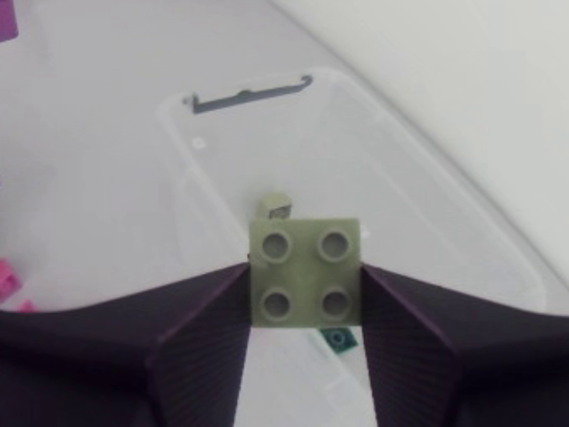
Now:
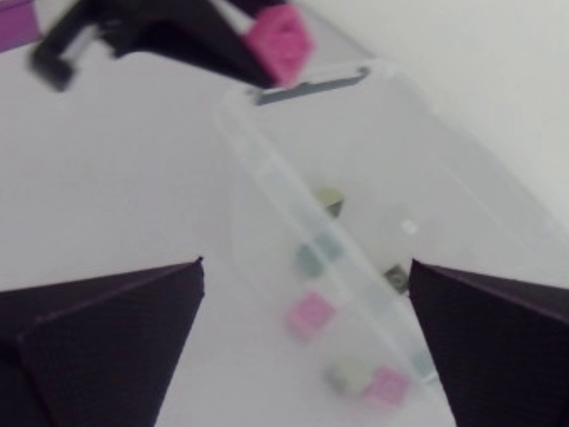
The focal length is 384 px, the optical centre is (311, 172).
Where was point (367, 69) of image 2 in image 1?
[310, 77]
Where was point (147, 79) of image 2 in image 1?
[106, 77]
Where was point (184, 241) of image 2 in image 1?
[132, 247]
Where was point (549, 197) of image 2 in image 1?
[513, 205]
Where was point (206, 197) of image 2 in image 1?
[158, 198]
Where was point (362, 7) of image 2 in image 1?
[333, 9]
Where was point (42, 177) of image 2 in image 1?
[8, 174]
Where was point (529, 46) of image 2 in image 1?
[496, 52]
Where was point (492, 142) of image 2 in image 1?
[456, 148]
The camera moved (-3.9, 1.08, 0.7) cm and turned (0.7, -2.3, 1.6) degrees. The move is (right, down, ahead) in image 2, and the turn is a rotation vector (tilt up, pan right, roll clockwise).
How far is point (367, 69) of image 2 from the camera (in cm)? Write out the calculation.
Same point in image 1: (310, 77)
Lens distortion: small
With the camera's turn undone = (310, 77) rotated by (-0.7, 2.3, -1.6) degrees = (323, 82)
Parallax in x = 323 − 367 = -44 px
Pixels from centre = 323 − 311 = 12 px
Depth = (focal length × move right − pixels from centre × move ahead) ÷ parallax = (384 × (-3.9) − 12 × 0.7) ÷ (-44) = (-1497.6 − 8.4) ÷ (-44) = -1506 ÷ (-44) = 34.2 cm
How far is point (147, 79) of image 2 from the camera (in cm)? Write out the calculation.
Same point in image 1: (106, 77)
Lens distortion: too large to triangulate
Depth ≈ 50.5 cm
